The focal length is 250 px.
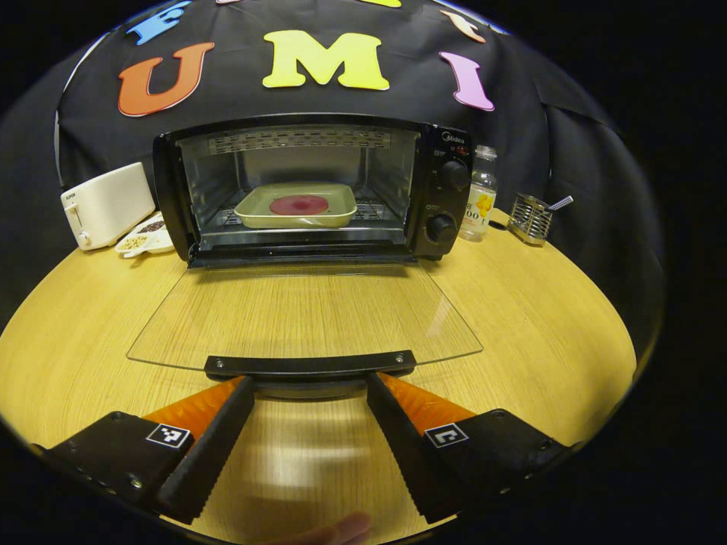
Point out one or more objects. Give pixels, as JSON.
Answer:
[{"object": "tray", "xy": [295, 206]}, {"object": "table", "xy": [551, 318]}]

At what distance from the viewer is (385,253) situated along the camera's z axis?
0.278 m

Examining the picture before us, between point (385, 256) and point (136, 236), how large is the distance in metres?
0.426

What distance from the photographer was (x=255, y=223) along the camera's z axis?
23.1 cm

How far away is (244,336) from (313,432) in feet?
0.368

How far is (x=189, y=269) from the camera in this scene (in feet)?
0.835

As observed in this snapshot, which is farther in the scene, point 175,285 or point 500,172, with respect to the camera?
point 500,172

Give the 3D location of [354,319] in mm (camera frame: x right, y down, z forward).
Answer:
(-7, 49, 221)

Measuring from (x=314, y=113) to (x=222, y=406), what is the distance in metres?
0.255

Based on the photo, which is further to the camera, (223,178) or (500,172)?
(500,172)

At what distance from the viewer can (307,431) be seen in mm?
123

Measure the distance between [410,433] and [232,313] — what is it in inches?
7.78

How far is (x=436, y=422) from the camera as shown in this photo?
0.083 m

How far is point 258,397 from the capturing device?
0.138m

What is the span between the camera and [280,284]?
253mm

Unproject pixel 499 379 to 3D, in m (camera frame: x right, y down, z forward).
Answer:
(0.126, 0.102, 0.169)

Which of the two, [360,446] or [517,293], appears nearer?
[360,446]

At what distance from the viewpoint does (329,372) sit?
0.136 meters
